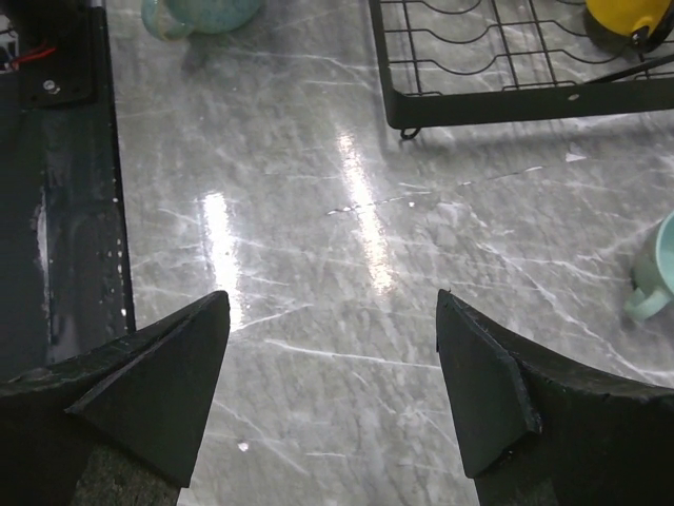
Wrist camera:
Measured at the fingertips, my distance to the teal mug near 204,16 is 36.2 centimeters.
